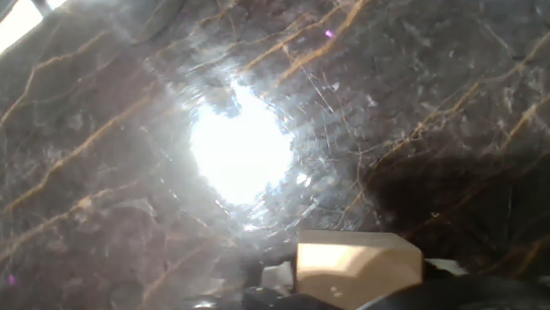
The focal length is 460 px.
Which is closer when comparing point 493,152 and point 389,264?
point 389,264

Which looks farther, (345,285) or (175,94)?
(175,94)

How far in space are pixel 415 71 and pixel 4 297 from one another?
0.244 meters

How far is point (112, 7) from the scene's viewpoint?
0.240 metres

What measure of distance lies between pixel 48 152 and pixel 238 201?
4.07 inches

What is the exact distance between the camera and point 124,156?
23.9 centimetres

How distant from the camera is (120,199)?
23.9cm

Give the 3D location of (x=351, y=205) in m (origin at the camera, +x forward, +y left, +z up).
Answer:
(0.230, -0.039, -0.025)

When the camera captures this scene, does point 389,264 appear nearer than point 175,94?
Yes

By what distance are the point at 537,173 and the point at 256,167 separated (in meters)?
0.137

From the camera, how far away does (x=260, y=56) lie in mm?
234

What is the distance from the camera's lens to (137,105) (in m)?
0.238

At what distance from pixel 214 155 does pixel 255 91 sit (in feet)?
0.128

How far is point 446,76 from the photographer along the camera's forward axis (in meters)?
0.227

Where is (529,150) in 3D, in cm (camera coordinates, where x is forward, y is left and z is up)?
(22.4, -12.4, 0.2)

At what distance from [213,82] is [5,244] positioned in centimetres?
14.0

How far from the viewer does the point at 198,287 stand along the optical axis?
0.235 meters

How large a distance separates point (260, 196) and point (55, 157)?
11.0 cm

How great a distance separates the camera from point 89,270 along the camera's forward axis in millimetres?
240

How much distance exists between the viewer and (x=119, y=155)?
0.783 ft

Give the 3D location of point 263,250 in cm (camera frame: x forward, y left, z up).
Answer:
(23.3, 0.6, -4.9)
